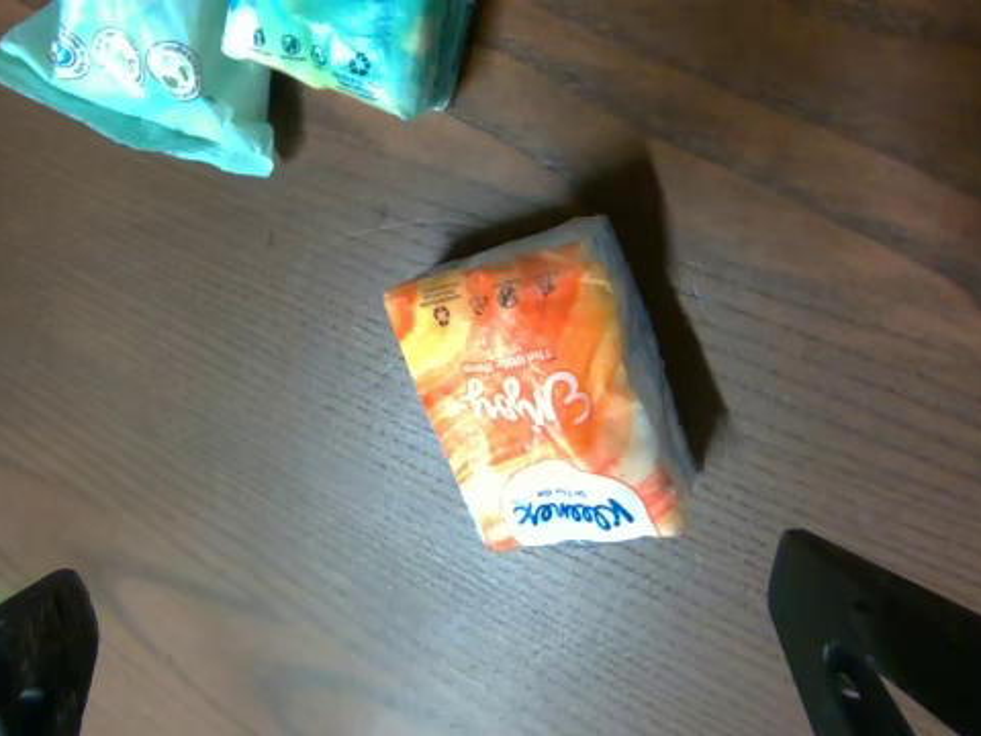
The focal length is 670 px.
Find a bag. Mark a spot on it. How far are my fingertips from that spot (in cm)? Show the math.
Where the fingertips would meet: pixel (409, 609), depth ≈ 9.5 cm
Bag: pixel (528, 346), depth ≈ 14.3 cm
Ahead = object depth - fingertip depth = 14.3 - 9.5 = 4.8 cm
Right of the fingertips ≈ 2.5 cm
Down from the fingertips ≈ -3.9 cm
Distance = √(ahead² + right² + down²) = √(4.8² + 2.5² + (-3.9)²) = 6.7 cm
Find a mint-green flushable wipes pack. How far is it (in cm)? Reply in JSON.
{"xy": [115, 60], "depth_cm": 16.0}
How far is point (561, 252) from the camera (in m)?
0.14
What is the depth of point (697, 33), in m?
0.14
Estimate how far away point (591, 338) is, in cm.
14.0
